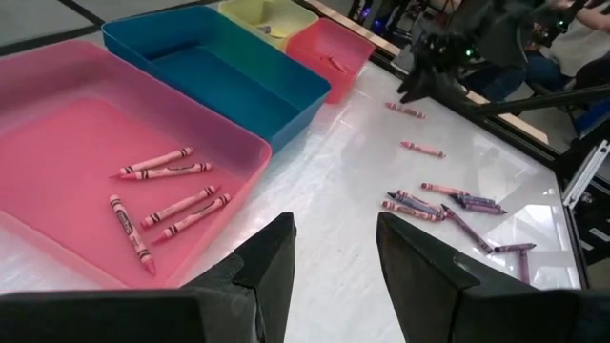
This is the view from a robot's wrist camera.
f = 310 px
the red crayon at (145,256) fingertip range	22.5 cm
